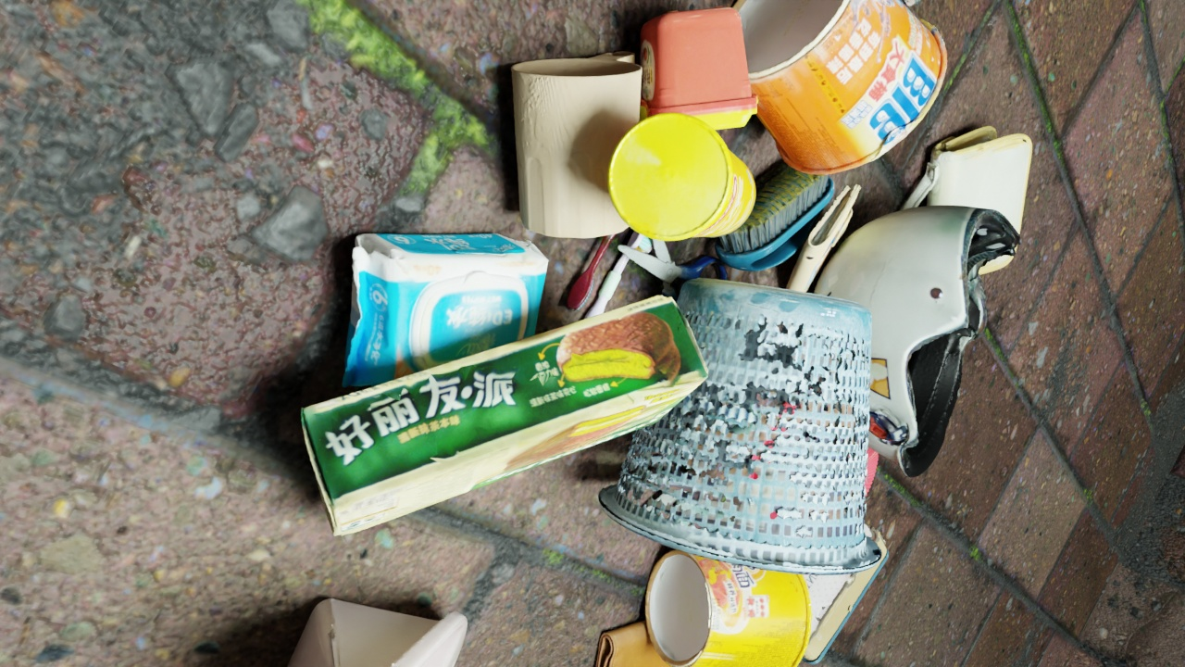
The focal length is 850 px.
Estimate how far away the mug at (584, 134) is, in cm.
58.1
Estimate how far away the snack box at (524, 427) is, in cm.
53.9
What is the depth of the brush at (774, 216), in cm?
74.9
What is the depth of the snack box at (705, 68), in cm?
60.1
